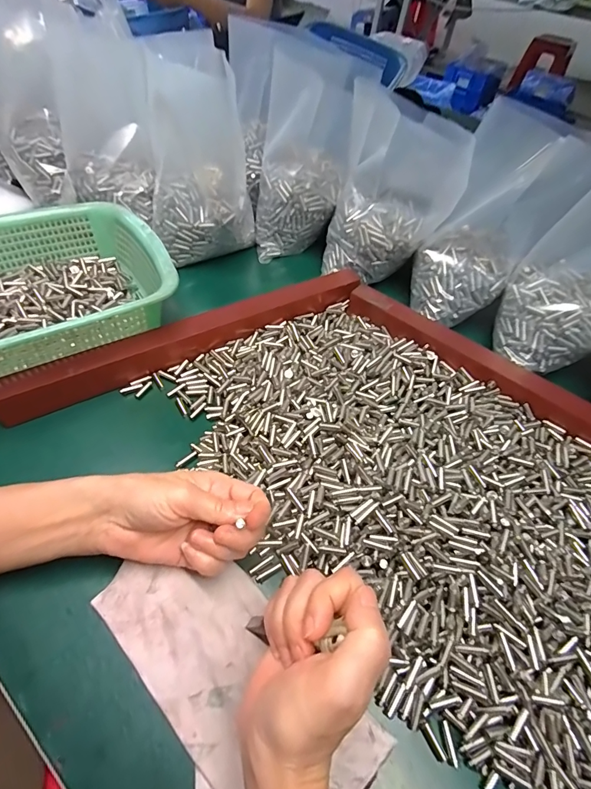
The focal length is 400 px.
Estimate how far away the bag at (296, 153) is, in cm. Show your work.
Edge pixels: (265, 21), (299, 253)
Real span ~ 32.3 cm
Span in the image = sqrt((299 - 265)**2 + (253 - 21)**2) = 234 px
Depth = focal length * real span / span in the image = 400 * 32.3 / 234 = 55.2 cm
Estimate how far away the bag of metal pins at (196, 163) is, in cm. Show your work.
Edge pixels: (176, 32), (207, 259)
Real span ~ 29.1 cm
Span in the image = sqrt((207 - 176)**2 + (259 - 32)**2) = 229 px
Depth = focal length * real span / span in the image = 400 * 29.1 / 229 = 50.8 cm
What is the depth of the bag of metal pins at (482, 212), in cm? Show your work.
Edge pixels: (535, 109), (431, 320)
Real span ~ 26.5 cm
Span in the image = sqrt((535 - 431)**2 + (320 - 109)**2) = 235 px
Depth = focal length * real span / span in the image = 400 * 26.5 / 235 = 45.1 cm
